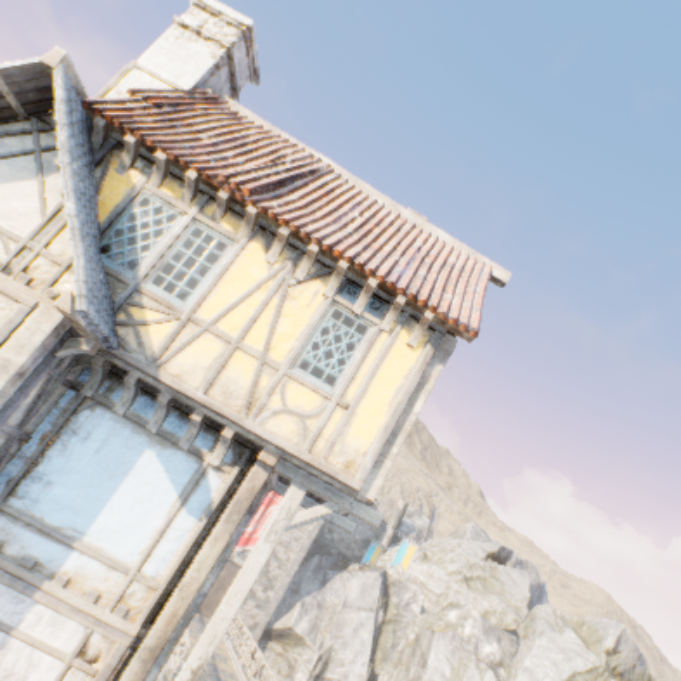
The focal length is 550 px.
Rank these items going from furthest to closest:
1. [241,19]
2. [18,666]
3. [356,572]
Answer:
1. [356,572]
2. [241,19]
3. [18,666]

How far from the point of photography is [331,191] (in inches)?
444

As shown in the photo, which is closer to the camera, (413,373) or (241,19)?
(413,373)

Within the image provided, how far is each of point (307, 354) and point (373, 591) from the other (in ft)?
126

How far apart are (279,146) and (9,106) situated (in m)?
4.42

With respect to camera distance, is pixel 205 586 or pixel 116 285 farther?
pixel 205 586

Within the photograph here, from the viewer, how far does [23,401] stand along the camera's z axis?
25.1ft

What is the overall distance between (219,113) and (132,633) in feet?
30.3

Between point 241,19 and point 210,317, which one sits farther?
point 241,19

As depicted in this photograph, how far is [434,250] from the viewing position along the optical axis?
11.4 m

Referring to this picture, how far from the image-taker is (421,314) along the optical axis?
8.86m

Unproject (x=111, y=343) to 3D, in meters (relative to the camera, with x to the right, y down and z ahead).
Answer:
(-3.01, 0.09, 7.98)

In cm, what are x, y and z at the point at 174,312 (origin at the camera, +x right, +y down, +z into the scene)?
(-234, -36, 850)

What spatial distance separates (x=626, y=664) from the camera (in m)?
33.8

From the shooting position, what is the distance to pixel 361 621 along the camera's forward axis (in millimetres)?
39875

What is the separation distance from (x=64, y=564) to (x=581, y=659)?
37.0 metres

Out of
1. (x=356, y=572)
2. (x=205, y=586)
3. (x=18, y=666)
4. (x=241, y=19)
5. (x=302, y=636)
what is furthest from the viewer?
(x=356, y=572)

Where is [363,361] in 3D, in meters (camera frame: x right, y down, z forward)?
(0.39, 0.34, 8.61)

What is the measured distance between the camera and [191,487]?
8190 millimetres

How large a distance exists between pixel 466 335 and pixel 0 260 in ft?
21.5

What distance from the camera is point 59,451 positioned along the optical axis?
8218 mm

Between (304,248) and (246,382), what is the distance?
2.35 m

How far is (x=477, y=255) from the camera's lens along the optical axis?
1193cm
